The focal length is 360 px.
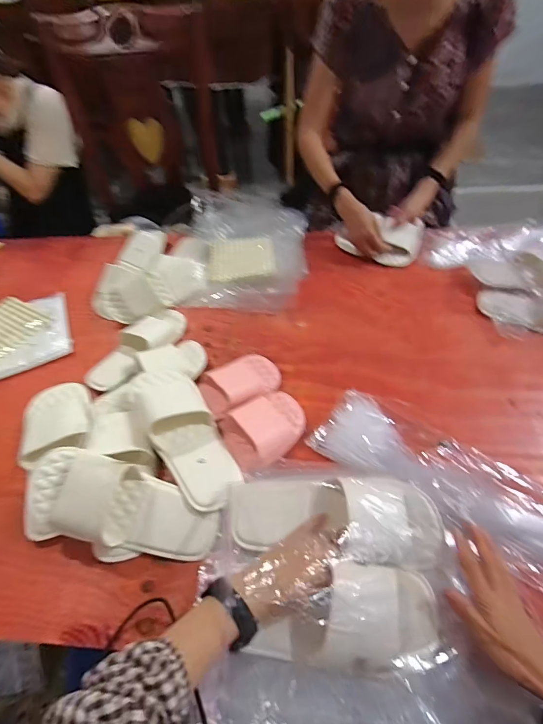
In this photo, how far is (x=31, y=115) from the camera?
99.1 cm

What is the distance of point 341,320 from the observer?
0.78 meters

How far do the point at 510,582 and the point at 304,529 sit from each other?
261 mm

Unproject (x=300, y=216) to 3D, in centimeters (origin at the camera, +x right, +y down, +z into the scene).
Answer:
(7.5, -38.2, 94.3)

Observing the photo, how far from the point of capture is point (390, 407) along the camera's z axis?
2.073 ft

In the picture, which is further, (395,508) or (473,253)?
(473,253)

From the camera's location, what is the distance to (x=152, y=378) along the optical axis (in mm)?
650

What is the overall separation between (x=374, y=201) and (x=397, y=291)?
0.34 metres

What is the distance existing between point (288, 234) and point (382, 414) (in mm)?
557

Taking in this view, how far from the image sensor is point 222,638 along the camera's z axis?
14.03 inches

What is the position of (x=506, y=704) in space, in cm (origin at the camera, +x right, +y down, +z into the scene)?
(25.1, 36.7, 39.2)

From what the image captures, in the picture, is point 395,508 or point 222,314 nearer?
point 395,508

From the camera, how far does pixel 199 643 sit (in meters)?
0.35

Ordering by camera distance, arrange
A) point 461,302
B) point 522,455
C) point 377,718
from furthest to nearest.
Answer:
point 461,302
point 522,455
point 377,718

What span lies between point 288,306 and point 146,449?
426 mm

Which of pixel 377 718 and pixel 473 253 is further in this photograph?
pixel 473 253

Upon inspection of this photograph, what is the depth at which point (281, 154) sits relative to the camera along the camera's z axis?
1.96m

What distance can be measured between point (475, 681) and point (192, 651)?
12.47 inches

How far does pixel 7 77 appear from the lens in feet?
3.20

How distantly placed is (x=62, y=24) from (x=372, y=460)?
1297 millimetres

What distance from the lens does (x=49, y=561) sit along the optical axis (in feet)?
1.74

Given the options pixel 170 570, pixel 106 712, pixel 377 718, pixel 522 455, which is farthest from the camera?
pixel 522 455

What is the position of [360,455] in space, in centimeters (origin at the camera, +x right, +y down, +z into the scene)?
(14.1, 14.8, 57.7)
